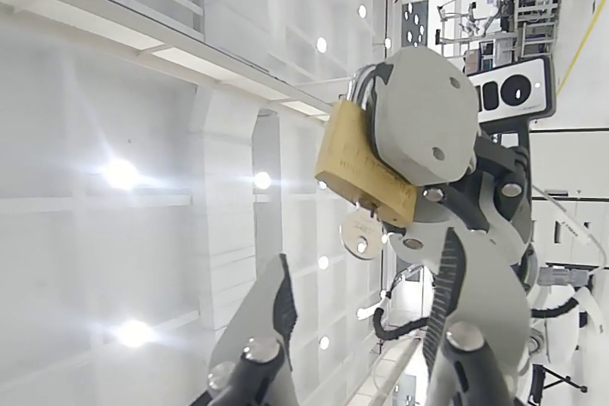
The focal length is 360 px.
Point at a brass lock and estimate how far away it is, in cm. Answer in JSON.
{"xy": [361, 157], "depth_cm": 13.4}
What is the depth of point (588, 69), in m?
3.336
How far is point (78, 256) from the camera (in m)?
2.464
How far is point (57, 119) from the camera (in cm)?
229.4
